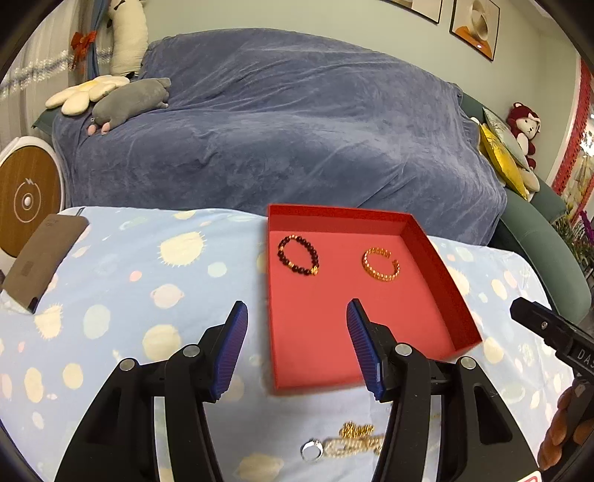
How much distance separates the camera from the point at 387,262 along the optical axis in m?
0.336

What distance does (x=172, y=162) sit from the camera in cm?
67.8

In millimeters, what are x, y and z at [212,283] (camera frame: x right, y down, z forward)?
(-105, 41, 267)

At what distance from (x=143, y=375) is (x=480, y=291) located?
476 mm

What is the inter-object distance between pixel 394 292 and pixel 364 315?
22.3 centimetres

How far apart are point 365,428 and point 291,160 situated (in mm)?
727

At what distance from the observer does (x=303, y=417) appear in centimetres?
17.4

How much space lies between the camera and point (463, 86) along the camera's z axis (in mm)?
1044

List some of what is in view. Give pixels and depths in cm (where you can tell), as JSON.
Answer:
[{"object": "brown flat case", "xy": [43, 259]}, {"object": "dark bead bracelet", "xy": [298, 256]}, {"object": "red tray", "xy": [441, 281], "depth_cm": 27.8}, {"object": "gold chain bracelet", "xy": [381, 264]}, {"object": "blue-grey blanket", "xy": [290, 129], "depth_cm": 73.2}, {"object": "small silver ring", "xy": [311, 451]}]

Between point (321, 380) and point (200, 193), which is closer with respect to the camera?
point (321, 380)

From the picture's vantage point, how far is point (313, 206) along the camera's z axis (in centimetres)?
32.8

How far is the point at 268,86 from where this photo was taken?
2.875 feet

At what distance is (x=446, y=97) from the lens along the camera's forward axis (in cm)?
102.2

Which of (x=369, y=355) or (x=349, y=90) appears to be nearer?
(x=369, y=355)

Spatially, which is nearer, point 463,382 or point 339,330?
point 463,382

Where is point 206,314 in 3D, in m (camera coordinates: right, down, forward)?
(-0.102, 0.073, 0.235)

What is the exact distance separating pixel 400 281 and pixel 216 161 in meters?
0.667

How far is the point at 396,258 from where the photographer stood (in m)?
0.345
